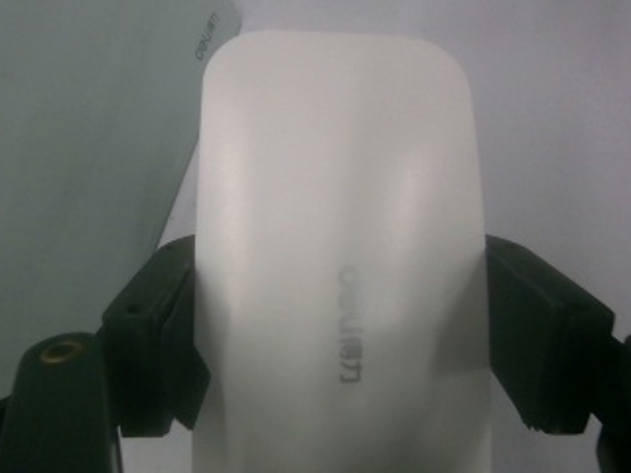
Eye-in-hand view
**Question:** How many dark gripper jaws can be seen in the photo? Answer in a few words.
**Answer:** Two jaws.

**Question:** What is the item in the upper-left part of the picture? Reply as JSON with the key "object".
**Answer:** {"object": "flat grey-green panel"}

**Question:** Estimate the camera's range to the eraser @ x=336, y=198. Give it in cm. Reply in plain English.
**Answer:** The estimated depth of the eraser @ x=336, y=198 from the camera is 8.1 cm.

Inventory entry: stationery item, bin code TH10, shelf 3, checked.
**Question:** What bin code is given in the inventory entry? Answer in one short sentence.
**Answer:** The bin code is TH10.

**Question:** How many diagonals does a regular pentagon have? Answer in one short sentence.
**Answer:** A regular pentagon has five diagonals.

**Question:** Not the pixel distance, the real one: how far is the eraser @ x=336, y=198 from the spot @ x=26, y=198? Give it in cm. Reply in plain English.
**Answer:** Straight-line distance, the eraser @ x=336, y=198 to the spot @ x=26, y=198: 8.4 cm.

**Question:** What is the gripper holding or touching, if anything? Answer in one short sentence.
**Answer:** The gripper's jaws are on either side of a smooth white object with rounded corners.

